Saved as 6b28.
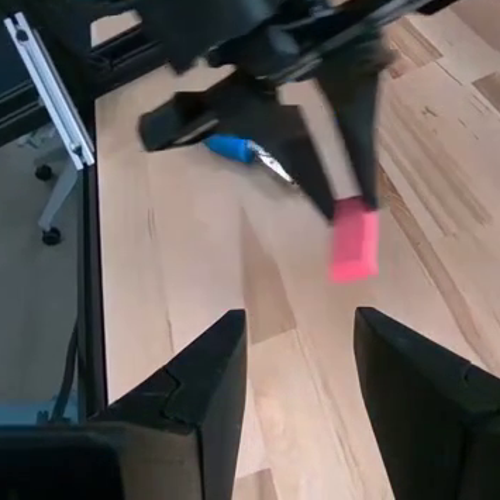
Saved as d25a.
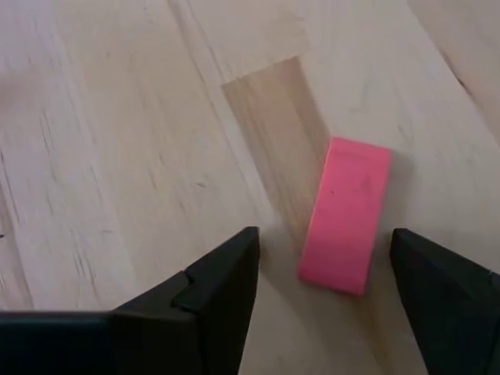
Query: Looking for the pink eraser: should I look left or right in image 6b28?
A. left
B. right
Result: B.
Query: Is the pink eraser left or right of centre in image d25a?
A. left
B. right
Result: B.
